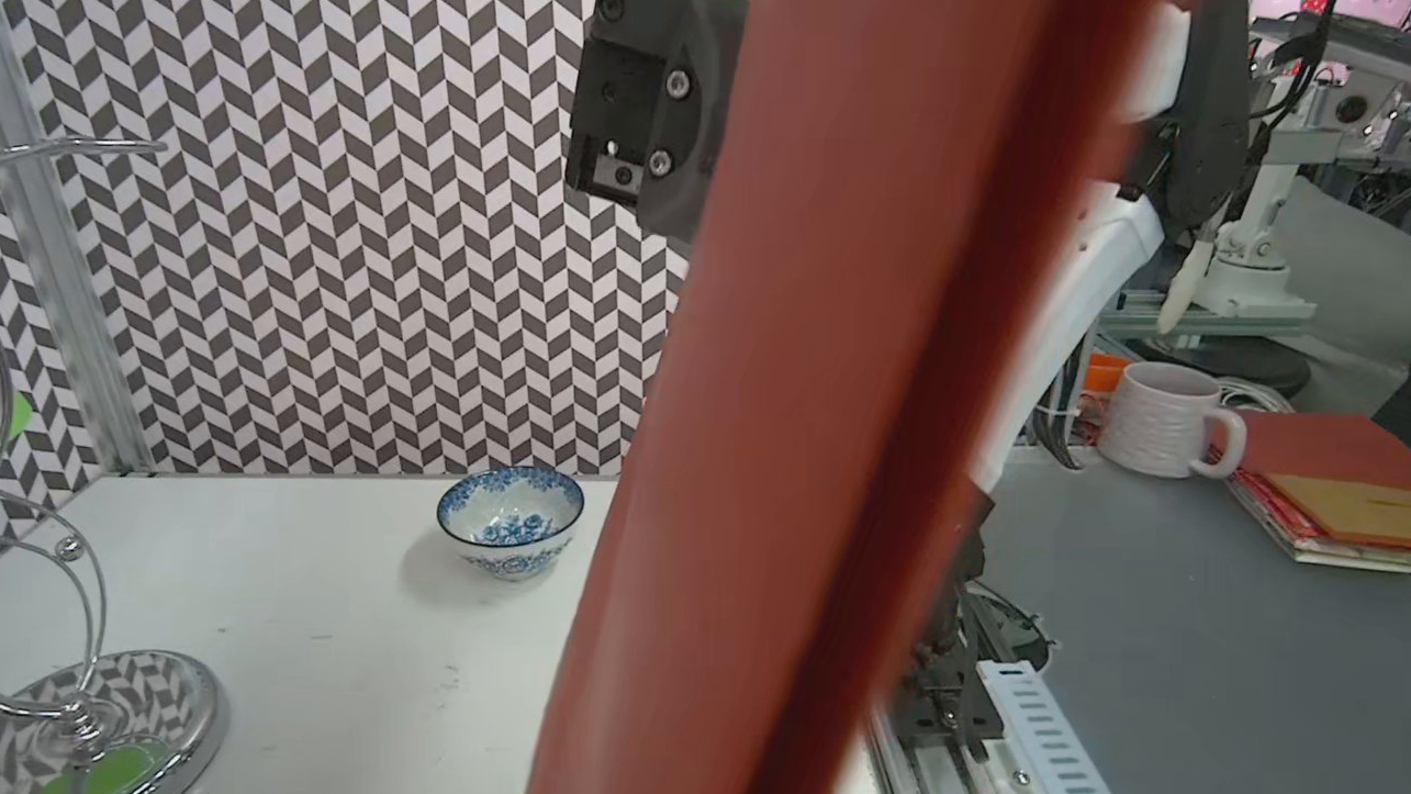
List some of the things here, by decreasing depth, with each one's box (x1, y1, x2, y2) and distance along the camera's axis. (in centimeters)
1. white mug: [1097, 362, 1246, 479]; 71.8 cm
2. blue and white bowl: [437, 467, 584, 581]; 63.2 cm

